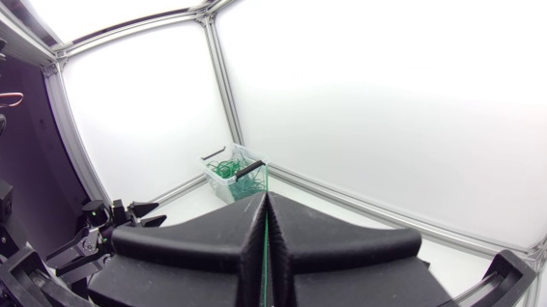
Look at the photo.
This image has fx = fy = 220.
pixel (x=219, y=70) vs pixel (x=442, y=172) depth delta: 51.5cm
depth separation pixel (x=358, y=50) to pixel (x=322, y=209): 24.3cm
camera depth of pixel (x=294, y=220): 6.4cm
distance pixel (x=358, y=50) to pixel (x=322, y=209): 50.5cm
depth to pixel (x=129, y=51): 68.3cm
